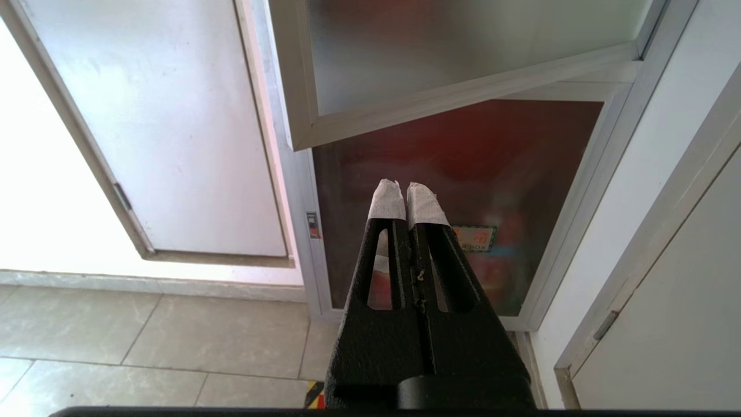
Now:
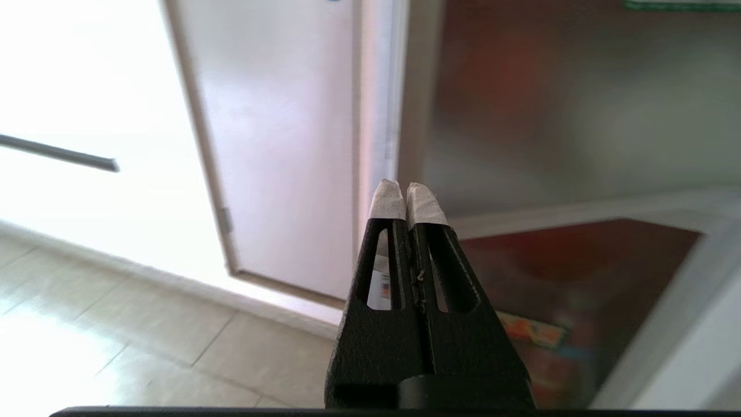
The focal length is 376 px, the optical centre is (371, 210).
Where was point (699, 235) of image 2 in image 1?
[602, 105]
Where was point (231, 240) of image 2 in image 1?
[135, 219]
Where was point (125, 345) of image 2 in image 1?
[31, 363]
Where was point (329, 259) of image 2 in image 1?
[250, 217]
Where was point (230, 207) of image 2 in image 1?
[120, 182]
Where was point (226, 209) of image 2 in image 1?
[118, 184]
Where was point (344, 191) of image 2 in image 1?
[250, 137]
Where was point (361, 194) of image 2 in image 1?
[268, 135]
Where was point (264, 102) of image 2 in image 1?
[129, 44]
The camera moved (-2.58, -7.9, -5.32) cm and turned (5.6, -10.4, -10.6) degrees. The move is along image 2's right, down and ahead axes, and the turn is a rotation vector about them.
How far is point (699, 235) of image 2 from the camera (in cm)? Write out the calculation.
In image 1: (602, 105)
Lens distortion: small
Corrected for the turn = (602, 105) rotated by (-5.6, 10.4, 10.6) degrees = (718, 187)
Disparity in y = 187 - 235 = -48 px
Pixels from centre = 187 - 210 = -23 px
Depth = (focal length · move down - pixels from centre · move ahead) / disparity = (376 · (-7.9) - (-23) · (-5.32)) / (-48) = (-2970.4 - 122.36) / (-48) = -3092.76 / (-48) = 64.4 cm
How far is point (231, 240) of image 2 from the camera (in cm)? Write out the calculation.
In image 1: (135, 219)
Lens distortion: small
Corrected for the turn = (135, 219) rotated by (-5.6, 10.4, 10.6) degrees = (220, 219)
Disparity in y = 219 - 240 = -21 px
Pixels from centre = 219 - 210 = 9 px
Depth = (focal length · move down - pixels from centre · move ahead) / disparity = (376 · (-7.9) - 9 · (-5.32)) / (-21) = (-2970.4 - (-47.88)) / (-21) = -2922.52 / (-21) = 139.2 cm
